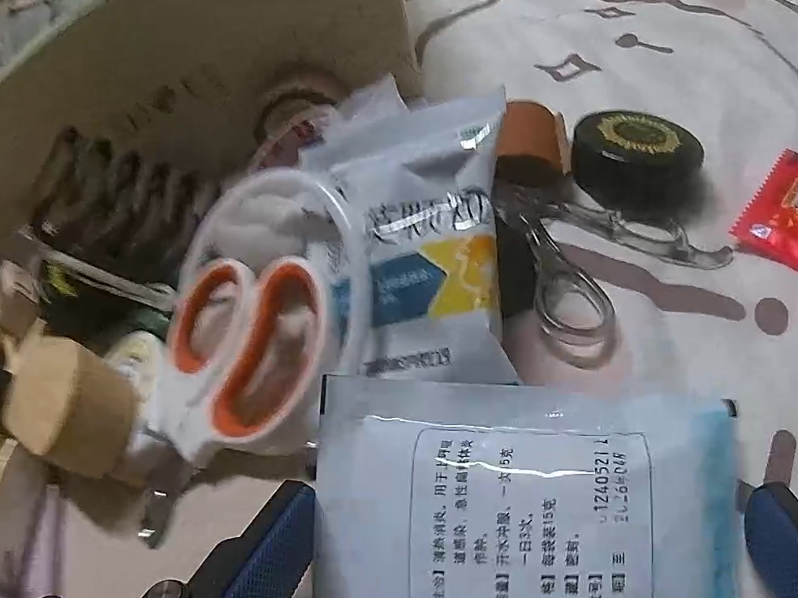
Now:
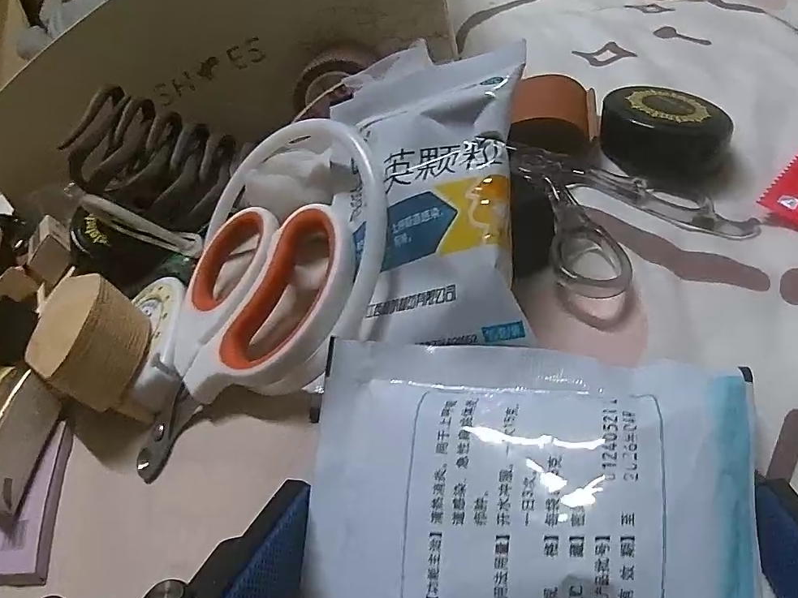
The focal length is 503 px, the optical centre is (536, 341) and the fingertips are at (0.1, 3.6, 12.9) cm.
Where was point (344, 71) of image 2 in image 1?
[307, 100]
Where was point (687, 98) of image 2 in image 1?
[657, 123]
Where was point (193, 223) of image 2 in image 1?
[163, 271]
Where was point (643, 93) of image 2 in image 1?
[613, 121]
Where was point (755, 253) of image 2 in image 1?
[729, 282]
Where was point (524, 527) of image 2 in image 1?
[523, 567]
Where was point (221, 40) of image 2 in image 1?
[177, 68]
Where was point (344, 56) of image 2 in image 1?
[307, 84]
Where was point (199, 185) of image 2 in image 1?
[165, 229]
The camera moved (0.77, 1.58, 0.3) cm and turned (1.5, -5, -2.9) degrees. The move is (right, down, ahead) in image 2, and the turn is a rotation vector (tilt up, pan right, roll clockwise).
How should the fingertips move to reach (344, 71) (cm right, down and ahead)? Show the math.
In image 1: (307, 100)
Lens distortion: too large to triangulate
Depth by eye ≈ 17.9 cm
Right of the camera ≈ -8.1 cm
Down from the camera ≈ -11.4 cm
Offset = (right, down, depth) − fingertips = (-8.1, -11.4, 17.9) − (0.1, 3.6, 12.9) = (-8.2, -15.0, 5.0) cm
Between the fingers? no
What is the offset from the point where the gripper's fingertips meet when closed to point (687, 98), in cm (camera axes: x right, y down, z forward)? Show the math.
In image 1: (657, 123)
Lens distortion: too large to triangulate
Depth by eye ≈ 16.4 cm
Right of the camera ≈ 5.6 cm
Down from the camera ≈ -9.0 cm
Offset = (right, down, depth) − fingertips = (5.6, -9.0, 16.4) − (0.1, 3.6, 12.9) = (5.5, -12.6, 3.5) cm
Between the fingers? no
